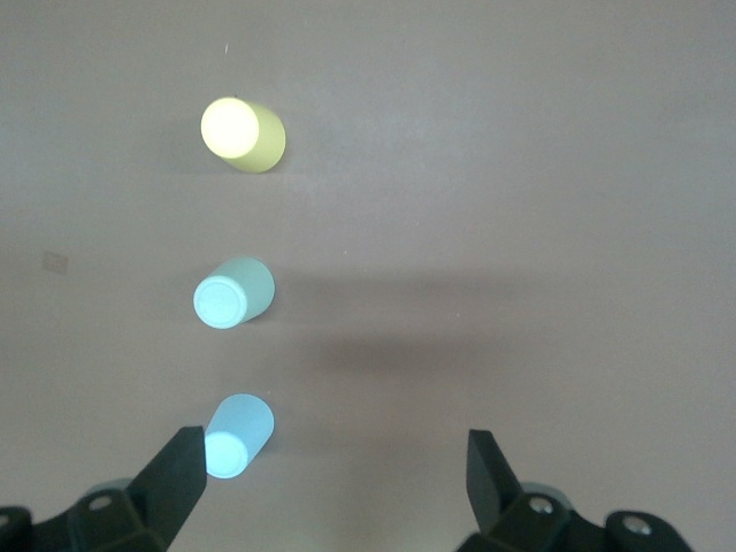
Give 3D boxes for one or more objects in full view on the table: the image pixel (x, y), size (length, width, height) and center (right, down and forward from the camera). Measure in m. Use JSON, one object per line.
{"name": "yellow cylinder", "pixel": [250, 137], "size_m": [0.065, 0.063, 0.087], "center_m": [-0.125, -0.143, 0.466]}
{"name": "light teal cylinder", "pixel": [237, 291], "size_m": [0.068, 0.063, 0.086], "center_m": [-0.144, 0.014, 0.495]}

